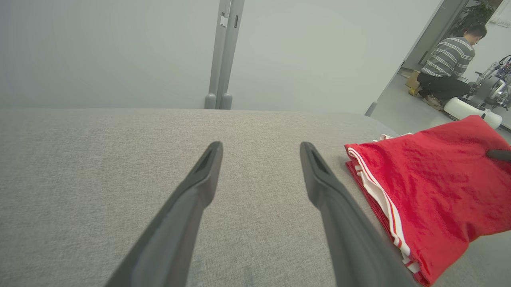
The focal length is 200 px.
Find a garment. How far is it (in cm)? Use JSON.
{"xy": [446, 88], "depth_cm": 223.6}
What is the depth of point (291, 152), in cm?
31.9
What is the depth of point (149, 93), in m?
0.60
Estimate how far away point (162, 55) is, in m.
0.54
